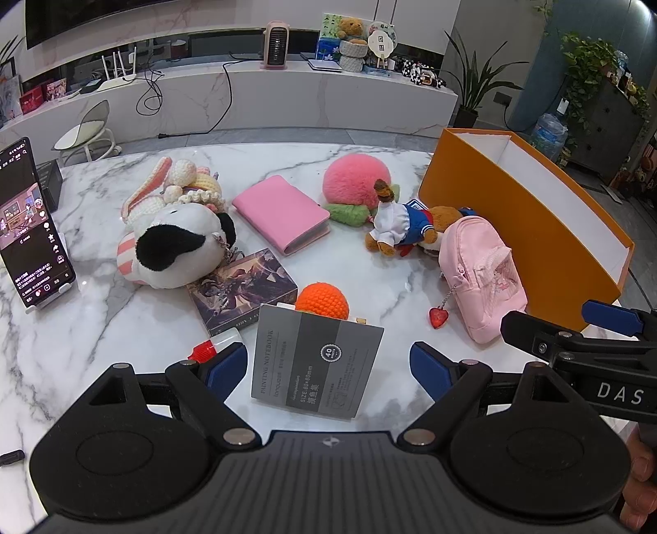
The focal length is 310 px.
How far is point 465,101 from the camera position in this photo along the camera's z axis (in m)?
1.527

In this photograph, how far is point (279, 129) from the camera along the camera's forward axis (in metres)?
1.378

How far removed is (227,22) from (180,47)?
27.7cm

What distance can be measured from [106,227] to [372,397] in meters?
0.366

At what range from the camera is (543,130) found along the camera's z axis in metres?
1.658

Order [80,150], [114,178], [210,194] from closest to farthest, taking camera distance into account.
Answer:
[210,194] < [114,178] < [80,150]

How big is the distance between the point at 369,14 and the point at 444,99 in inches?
25.00

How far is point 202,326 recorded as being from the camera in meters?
0.256

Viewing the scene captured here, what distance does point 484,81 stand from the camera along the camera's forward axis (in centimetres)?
138.9

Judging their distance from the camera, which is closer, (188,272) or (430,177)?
(188,272)

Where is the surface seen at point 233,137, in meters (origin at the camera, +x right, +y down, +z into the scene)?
(-0.448, -0.632, 1.275)

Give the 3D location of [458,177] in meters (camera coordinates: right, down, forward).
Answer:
(0.164, -0.124, 0.357)

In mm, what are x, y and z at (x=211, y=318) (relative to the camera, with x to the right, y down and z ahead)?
(-97, 37, 237)

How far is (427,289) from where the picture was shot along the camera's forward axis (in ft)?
1.065

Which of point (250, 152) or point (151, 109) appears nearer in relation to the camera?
point (250, 152)

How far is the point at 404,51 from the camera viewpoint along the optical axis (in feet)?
4.572

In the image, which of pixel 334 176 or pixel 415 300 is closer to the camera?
pixel 415 300

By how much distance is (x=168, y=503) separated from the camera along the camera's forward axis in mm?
38

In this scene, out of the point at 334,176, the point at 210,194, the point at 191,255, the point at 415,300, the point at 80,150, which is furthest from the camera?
the point at 80,150

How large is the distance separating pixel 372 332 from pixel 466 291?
12.6 centimetres

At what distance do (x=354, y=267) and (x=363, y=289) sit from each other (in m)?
0.030

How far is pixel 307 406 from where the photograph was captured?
212 mm

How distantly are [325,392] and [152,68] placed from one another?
169.8 centimetres
